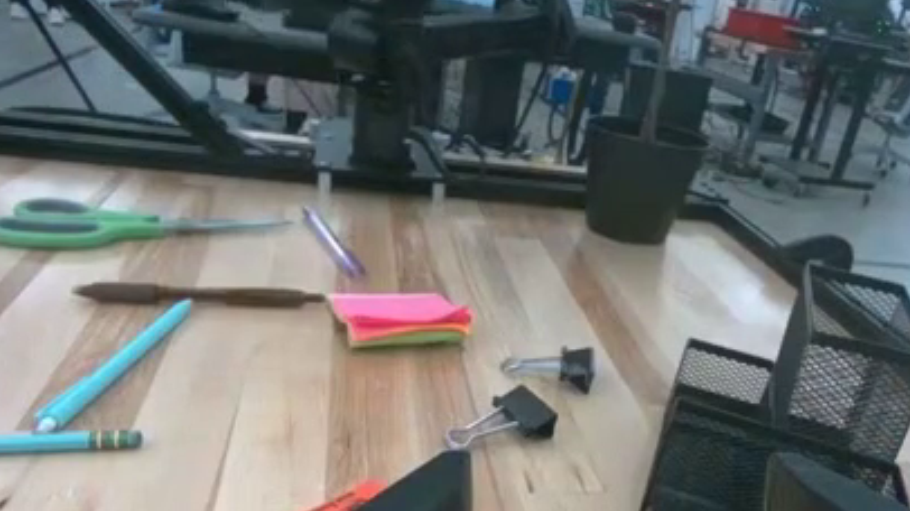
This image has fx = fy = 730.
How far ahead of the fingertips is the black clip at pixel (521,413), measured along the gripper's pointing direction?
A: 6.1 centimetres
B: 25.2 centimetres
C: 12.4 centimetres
B
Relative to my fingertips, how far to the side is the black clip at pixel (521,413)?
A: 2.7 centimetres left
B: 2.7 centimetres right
A
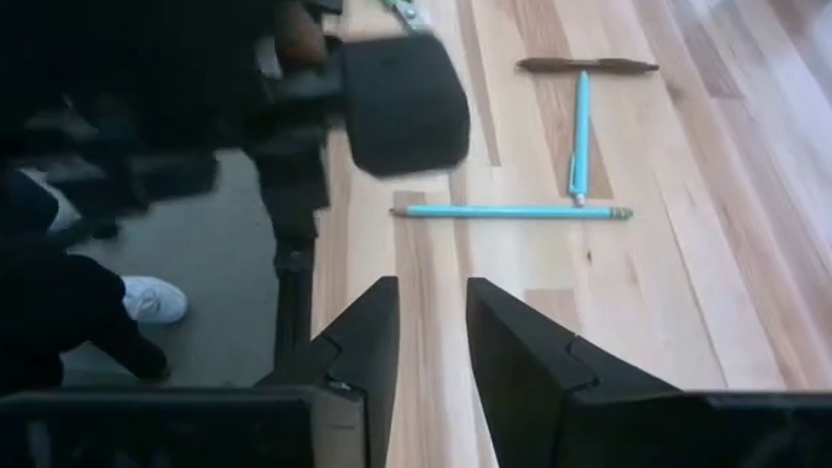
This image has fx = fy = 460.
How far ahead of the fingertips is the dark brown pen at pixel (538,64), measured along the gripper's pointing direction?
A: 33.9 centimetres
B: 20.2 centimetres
A
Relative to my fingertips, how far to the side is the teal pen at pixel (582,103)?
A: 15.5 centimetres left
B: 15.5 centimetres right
B
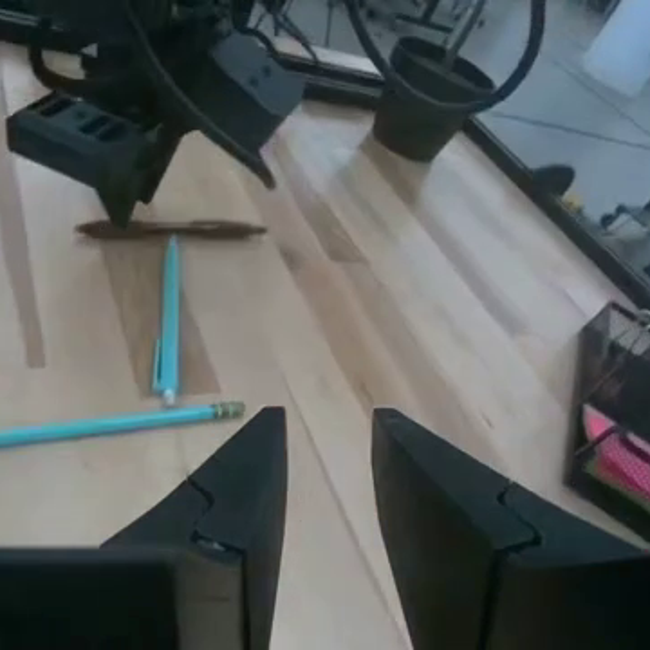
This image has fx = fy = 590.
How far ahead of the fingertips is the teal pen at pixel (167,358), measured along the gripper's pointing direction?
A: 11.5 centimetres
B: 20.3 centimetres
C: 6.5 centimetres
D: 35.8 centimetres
B
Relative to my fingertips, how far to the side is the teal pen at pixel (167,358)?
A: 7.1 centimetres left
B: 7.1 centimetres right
A
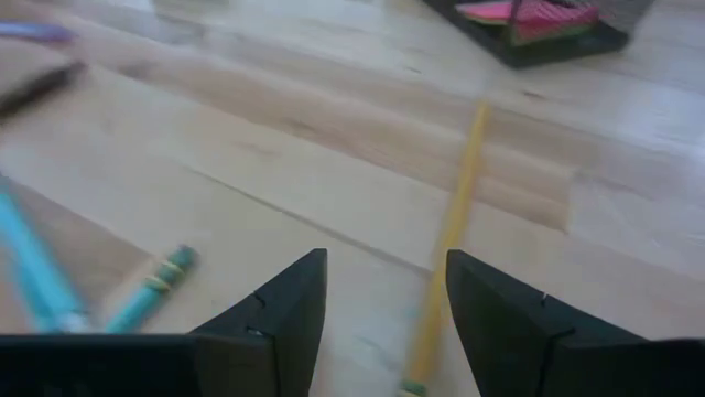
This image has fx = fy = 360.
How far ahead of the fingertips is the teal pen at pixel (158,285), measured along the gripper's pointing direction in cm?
1.4 centimetres.
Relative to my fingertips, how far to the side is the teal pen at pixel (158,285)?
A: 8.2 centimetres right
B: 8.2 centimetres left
B
